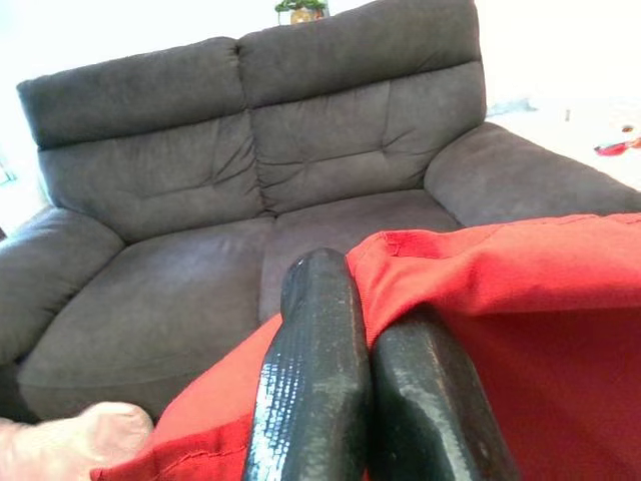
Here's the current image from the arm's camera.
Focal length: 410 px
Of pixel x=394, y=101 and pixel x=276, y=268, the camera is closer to pixel x=276, y=268.
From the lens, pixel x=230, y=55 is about 109.7 cm away.
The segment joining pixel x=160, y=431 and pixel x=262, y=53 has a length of 112.4 cm.
